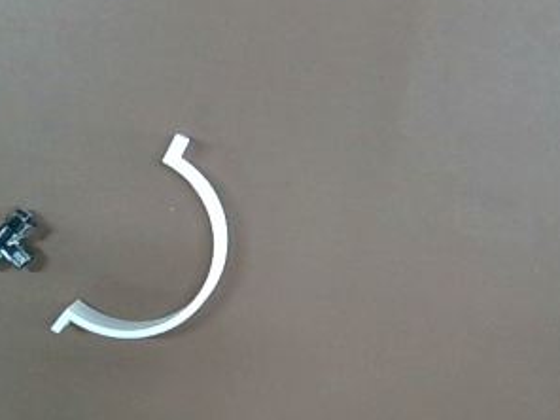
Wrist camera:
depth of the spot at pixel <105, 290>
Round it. 0.63 meters
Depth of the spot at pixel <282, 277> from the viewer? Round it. 0.61 meters
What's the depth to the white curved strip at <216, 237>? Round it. 0.61 meters
